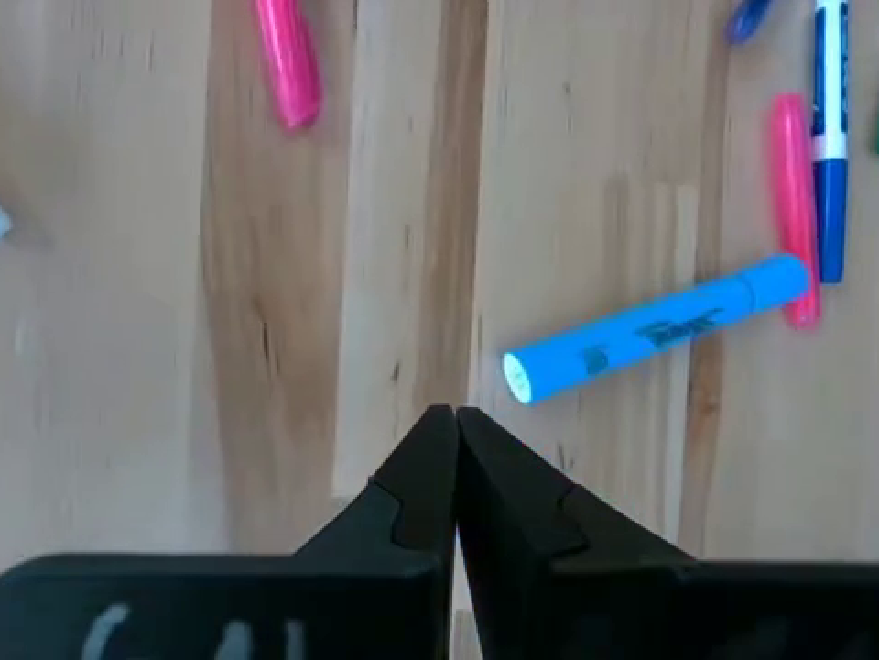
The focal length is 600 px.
### To carry something from the blue marker at x=564, y=360 over to the pink marker at x=292, y=66, which direction in the camera image does the arm travel, left or right? Format: JSON
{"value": "left"}

### If a robot misplaced the blue marker at x=564, y=360 onto the pink marker at x=292, y=66's location, which direction in the image fixes it, right or left? Format: JSON
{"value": "right"}

### Working up from the photo's lower edge, would the blue marker at x=564, y=360 be met sooner than the pink marker at x=292, y=66? Format: JSON
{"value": "yes"}

